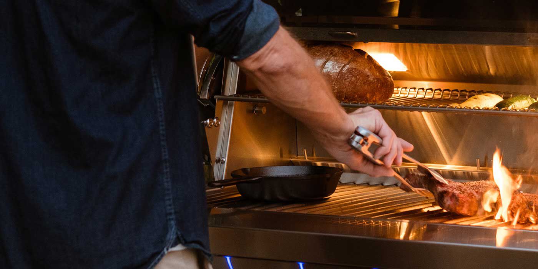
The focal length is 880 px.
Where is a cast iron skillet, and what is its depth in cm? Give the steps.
Location: (284, 181)
Endpoints: (208, 184), (339, 180)
Size in pixels = sqrt((339 - 208)^2 + (184 - 180)^2) = 131 px
Actual size ≈ 33.6 cm
Distance = focal length * actual size / size in pixels = 880 * 33.6 / 131 = 225.7 cm
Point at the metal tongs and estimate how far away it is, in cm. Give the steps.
Location: (372, 138)
Endpoints: (352, 134), (447, 183)
Size in pixels = sqrt((447 - 352)^2 + (183 - 134)^2) = 107 px
Actual size ≈ 21.7 cm
Distance = focal length * actual size / size in pixels = 880 * 21.7 / 107 = 178.5 cm
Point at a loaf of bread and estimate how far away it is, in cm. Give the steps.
Location: (352, 72)
Endpoints: (305, 44), (391, 95)
Size in pixels = sqrt((391 - 305)^2 + (95 - 44)^2) = 100 px
Actual size ≈ 27.4 cm
Distance = focal length * actual size / size in pixels = 880 * 27.4 / 100 = 241.1 cm
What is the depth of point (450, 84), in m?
2.615
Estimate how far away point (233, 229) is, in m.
2.095
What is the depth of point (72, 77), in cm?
155.7
